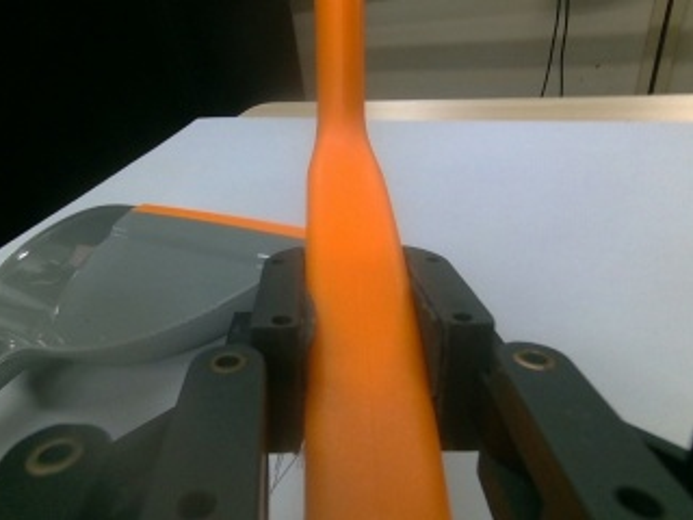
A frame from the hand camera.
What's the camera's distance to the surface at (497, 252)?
24.2 cm
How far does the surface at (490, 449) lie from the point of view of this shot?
7.5 cm
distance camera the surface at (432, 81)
143.2 cm
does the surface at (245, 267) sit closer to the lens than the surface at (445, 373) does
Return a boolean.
false
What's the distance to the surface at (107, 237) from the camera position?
31.3 cm
